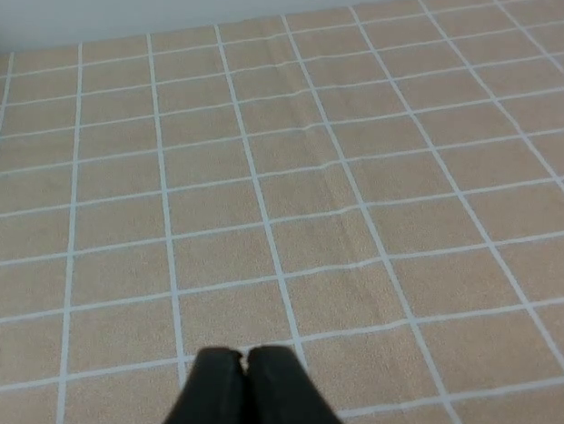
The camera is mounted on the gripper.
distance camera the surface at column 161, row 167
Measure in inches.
17.4 inches.
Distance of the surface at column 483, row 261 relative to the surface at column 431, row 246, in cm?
2.3 centimeters.
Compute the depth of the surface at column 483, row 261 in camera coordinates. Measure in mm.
370 millimeters.
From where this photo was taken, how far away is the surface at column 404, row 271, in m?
0.367 meters.
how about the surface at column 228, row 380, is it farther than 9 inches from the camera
No.
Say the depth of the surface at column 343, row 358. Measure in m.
0.329 meters.
